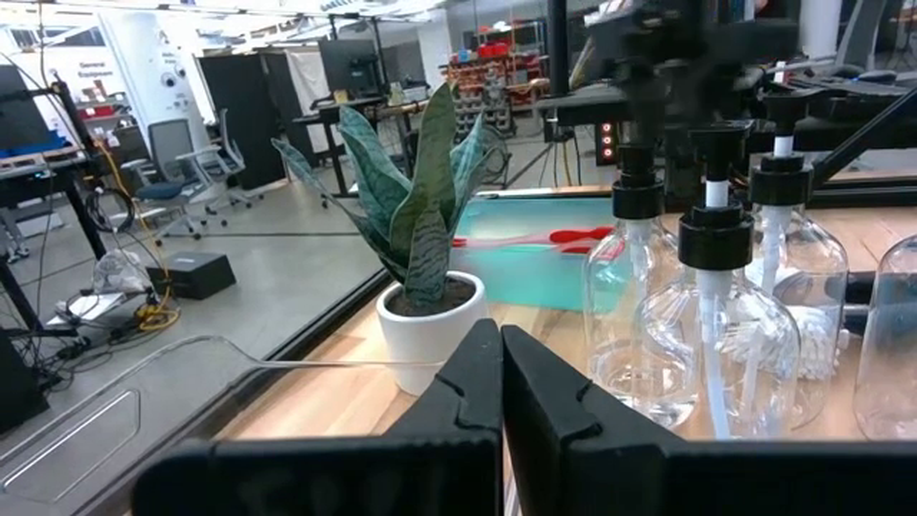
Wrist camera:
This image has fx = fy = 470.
Looking at this shot, is the bottle near <632, 264> on the right side of the fingertips?
yes
With the bottle near <632, 264> as reference, answer right or left: where is the potted plant near <431, 307> in the image?
left
The bottle near <632, 264> stays put; to reach it, must the potted plant near <431, 307> move farther from the camera or closer to it?
closer
